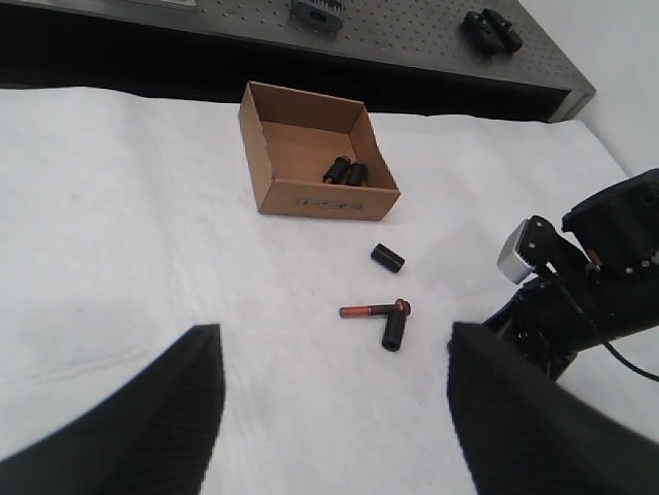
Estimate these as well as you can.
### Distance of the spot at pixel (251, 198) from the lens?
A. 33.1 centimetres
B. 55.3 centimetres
B.

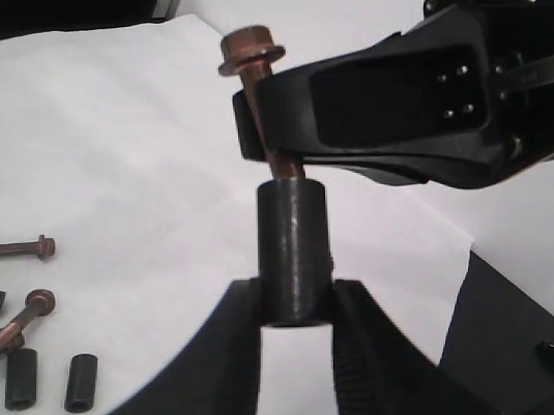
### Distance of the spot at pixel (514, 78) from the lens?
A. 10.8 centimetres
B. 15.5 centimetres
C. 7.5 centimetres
B.

